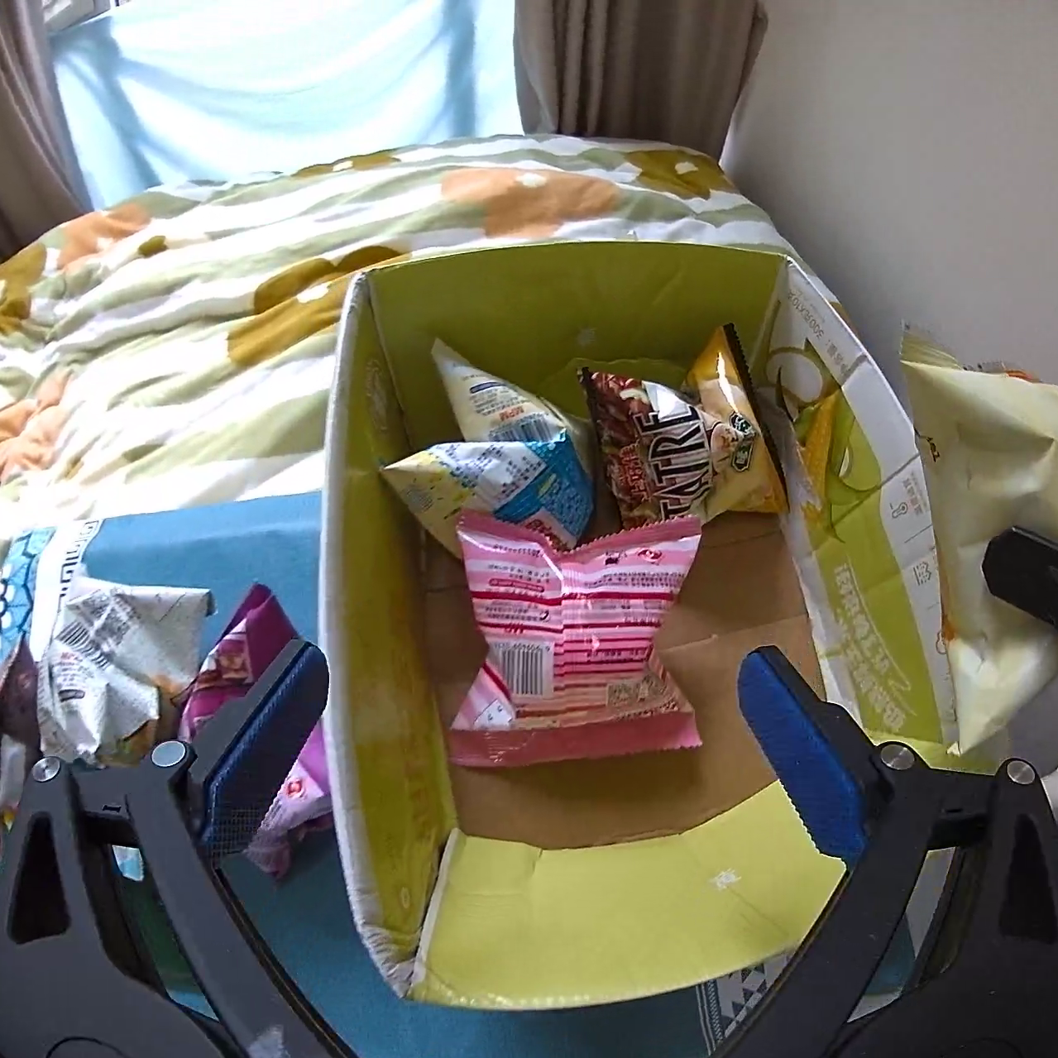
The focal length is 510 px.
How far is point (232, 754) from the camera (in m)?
0.07
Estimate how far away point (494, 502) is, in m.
0.23
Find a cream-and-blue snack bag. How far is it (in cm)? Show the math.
Location: (519, 468)
Edge pixels: (445, 546), (533, 395)
Size in pixels = √((533 − 445)² + (546 − 395)²) = 175 px
Actual size ≈ 8.1 cm
Distance from the camera = focal length × actual size / size in pixels = 510 × 8.1 / 175 = 23.6 cm
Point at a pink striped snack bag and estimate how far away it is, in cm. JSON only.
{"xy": [570, 681], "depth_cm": 20.0}
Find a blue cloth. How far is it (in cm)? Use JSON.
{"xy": [423, 73], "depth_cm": 88.9}
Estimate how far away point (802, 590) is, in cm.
27.2
